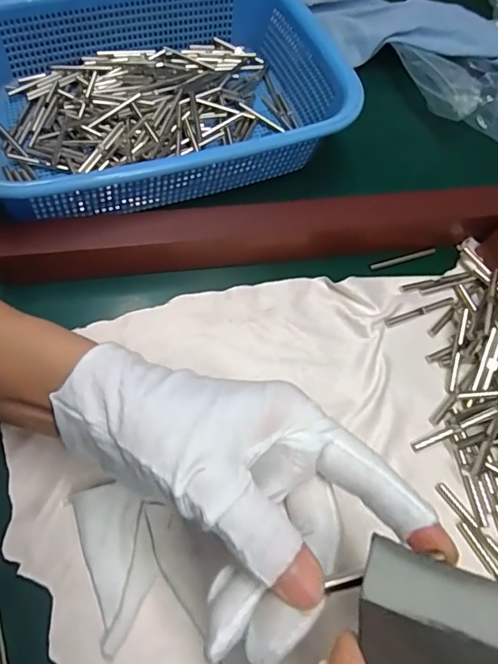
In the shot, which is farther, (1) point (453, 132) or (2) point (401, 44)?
(1) point (453, 132)

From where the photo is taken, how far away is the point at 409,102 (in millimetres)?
446

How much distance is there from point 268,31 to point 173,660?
43.6cm

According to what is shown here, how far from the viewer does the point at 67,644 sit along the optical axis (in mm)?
256

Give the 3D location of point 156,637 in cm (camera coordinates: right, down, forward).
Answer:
(-4.5, 13.4, 26.3)

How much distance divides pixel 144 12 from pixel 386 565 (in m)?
0.408

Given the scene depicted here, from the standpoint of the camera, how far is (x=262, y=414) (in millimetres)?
203

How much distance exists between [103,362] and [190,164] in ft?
0.441

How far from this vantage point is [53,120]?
348 mm

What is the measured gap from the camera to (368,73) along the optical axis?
434 mm

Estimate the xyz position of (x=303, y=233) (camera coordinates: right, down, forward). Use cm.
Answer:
(3.7, -7.2, 33.5)

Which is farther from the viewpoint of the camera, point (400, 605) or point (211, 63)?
point (211, 63)

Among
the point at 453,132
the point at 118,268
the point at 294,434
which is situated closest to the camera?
the point at 294,434

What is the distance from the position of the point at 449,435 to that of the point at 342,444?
13.7 cm

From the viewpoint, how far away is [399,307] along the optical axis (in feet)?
1.131

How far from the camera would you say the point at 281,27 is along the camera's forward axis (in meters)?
0.377

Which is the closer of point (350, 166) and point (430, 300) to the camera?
point (430, 300)

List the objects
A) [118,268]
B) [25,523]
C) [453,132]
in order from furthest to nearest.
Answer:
[453,132] > [118,268] > [25,523]

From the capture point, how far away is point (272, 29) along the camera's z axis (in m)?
0.384

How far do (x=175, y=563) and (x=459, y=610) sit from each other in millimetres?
143

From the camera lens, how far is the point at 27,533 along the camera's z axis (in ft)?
0.870

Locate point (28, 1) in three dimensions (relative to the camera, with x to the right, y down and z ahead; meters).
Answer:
(-0.171, -0.256, 0.310)
